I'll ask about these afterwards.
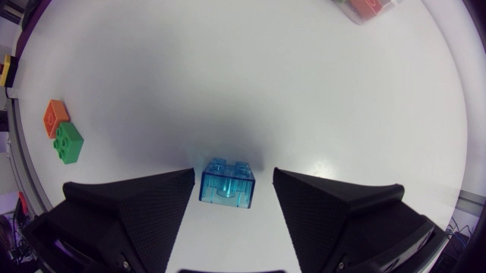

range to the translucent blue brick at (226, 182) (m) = 0.097
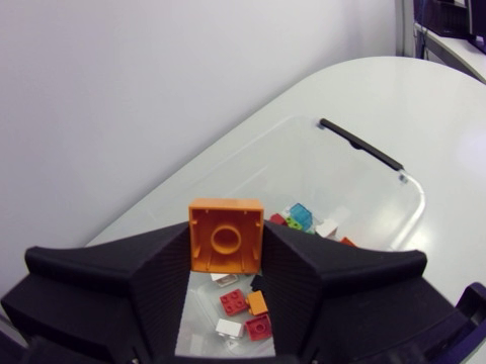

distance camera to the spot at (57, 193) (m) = 0.370
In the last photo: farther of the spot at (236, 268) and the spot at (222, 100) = spot at (222, 100)
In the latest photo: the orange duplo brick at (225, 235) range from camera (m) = 0.098
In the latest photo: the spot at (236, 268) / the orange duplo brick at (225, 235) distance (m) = 0.017
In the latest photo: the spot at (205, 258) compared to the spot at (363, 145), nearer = spot at (205, 258)
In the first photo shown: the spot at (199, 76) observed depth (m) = 0.127
